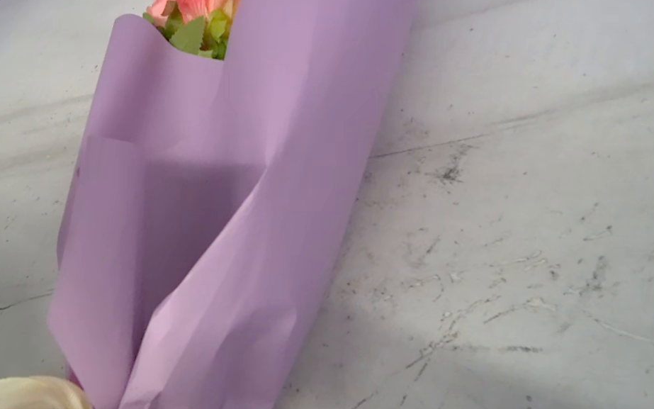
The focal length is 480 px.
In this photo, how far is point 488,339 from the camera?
8.52 inches

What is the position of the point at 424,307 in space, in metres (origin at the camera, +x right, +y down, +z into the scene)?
(0.038, 0.042, 0.227)

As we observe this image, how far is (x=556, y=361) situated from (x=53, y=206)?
29.4cm

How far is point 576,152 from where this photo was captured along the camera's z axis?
0.265 meters

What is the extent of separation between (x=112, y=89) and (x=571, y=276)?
228 mm

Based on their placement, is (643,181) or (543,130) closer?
(643,181)

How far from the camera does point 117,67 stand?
0.251 metres

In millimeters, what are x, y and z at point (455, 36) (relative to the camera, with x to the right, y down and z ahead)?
(73, -96, 331)

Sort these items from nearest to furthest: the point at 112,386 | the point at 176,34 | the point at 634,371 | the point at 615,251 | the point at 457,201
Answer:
1. the point at 112,386
2. the point at 634,371
3. the point at 615,251
4. the point at 457,201
5. the point at 176,34

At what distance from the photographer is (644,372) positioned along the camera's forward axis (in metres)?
0.205

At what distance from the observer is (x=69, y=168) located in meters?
0.326

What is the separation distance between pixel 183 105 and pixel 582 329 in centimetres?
20.6

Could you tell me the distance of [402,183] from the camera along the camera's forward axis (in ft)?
0.884

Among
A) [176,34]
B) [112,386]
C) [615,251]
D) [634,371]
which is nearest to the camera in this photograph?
[112,386]

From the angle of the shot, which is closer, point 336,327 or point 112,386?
point 112,386

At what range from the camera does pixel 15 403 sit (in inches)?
5.03

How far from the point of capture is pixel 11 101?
40.0 cm

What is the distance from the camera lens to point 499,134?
27.9cm

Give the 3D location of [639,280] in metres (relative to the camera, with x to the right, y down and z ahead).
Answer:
(0.113, 0.028, 0.225)

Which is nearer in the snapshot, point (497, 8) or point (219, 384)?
point (219, 384)

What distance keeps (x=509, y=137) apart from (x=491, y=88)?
3.6cm

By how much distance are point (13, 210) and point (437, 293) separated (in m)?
0.289

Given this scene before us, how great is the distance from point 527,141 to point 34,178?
321 mm
